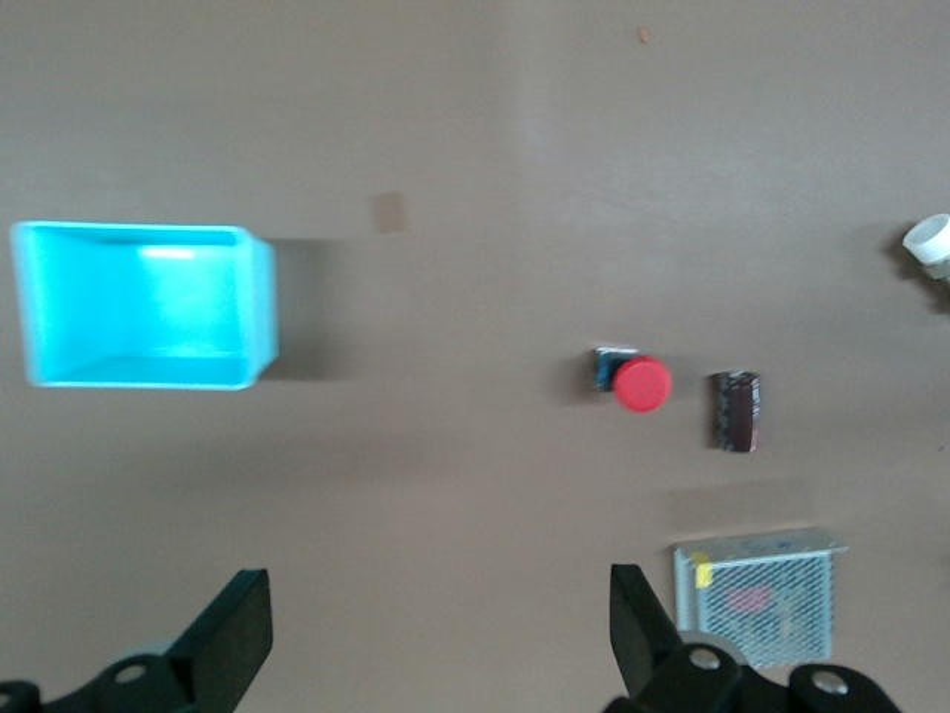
Is the box at (126, 305) on the gripper's right or left side? Answer in a sentence.
To center on the box at (126, 305), the arm must translate left.
Check the distance from my fingertips to the red cap. Round it. Answer in a sentence.
From the fingertips, the distance to the red cap comes to 0.26 metres.
Point the gripper at the box at (126, 305): going by the camera picture, up or down? Answer in a sentence.
In the camera picture, the jaws need to travel toward the box at (126, 305) by going up.
Along the approach direction, how far must the gripper still advance to reach the box at (126, 305)? Round it. Answer in a sentence.
Along where the gripper points, the separation between its tips and the box at (126, 305) is 0.29 metres.
